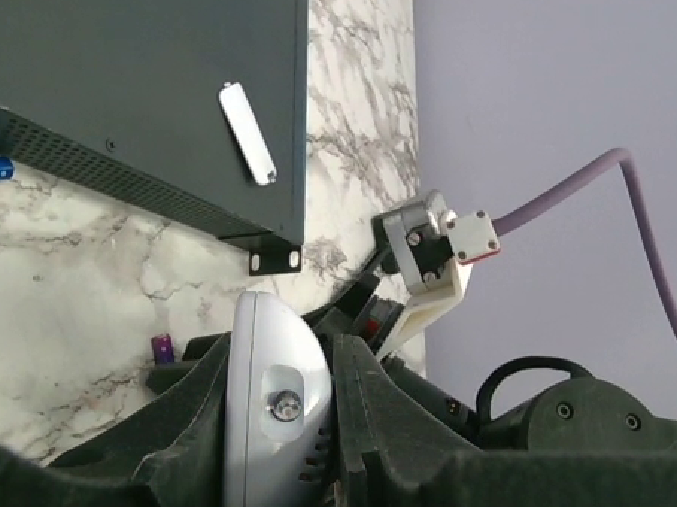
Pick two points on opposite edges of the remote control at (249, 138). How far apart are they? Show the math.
Physical size ≈ 6.3 cm
Edge pixels: (226, 84), (269, 184)
Size in the image = sqrt((269 - 226)^2 + (184 - 84)^2) = 109 px
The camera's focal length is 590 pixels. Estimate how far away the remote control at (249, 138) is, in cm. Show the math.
Distance = focal length * physical size / size in the image = 590 * 6.3 / 109 = 34.1 cm
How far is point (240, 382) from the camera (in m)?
0.10
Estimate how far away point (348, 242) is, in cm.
61.5
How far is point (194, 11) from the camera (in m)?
0.32
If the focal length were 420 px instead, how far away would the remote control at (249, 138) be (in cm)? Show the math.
Distance = focal length * physical size / size in the image = 420 * 6.3 / 109 = 24.3 cm
